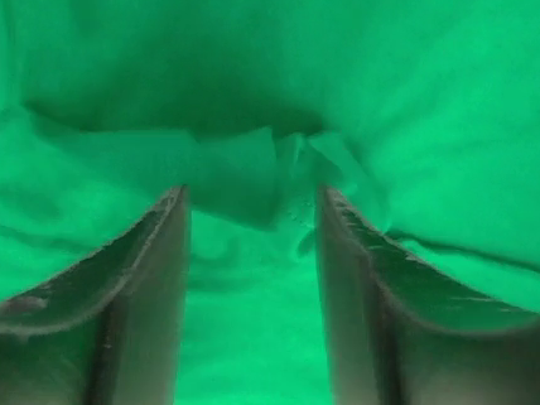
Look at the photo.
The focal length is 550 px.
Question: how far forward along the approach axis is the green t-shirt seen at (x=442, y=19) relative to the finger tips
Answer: 11.3cm

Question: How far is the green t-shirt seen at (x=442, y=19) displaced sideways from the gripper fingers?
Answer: 8.4cm right

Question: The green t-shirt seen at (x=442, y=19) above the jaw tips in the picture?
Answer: yes

